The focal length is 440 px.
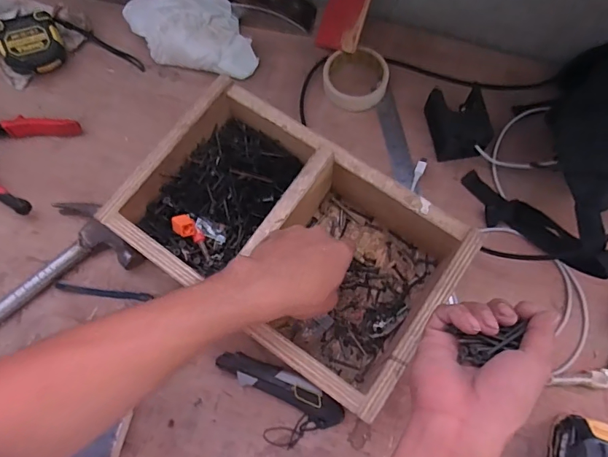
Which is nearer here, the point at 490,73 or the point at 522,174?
the point at 522,174

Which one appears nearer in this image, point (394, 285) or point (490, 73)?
point (394, 285)

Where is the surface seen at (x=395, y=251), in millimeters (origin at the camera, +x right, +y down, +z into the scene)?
(111, 28, 528)

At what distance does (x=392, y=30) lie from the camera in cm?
65.1

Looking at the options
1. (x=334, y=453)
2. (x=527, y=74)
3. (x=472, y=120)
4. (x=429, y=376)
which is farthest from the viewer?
(x=527, y=74)

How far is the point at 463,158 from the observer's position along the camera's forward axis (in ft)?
1.895

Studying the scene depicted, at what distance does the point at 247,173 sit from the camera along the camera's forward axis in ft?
1.666

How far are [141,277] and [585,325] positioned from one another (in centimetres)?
54.3

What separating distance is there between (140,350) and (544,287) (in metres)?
0.465

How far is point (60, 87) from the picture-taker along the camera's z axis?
0.640 metres

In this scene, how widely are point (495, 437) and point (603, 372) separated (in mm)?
321

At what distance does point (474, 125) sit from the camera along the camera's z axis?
54.4cm

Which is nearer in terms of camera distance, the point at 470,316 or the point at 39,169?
the point at 470,316

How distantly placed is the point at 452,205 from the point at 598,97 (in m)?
0.193

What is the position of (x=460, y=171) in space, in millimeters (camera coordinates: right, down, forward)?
(206, -76, 575)

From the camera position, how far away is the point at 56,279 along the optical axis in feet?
1.767

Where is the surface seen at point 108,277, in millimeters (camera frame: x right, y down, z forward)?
(-245, 62, 548)

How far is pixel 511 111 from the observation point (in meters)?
0.596

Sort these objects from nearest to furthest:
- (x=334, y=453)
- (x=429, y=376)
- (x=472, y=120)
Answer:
(x=429, y=376)
(x=334, y=453)
(x=472, y=120)

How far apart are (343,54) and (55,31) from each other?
0.405m

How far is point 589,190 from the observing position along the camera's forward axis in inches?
17.92

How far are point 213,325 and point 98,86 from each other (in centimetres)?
48.2

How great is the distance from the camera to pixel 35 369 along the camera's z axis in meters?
0.281
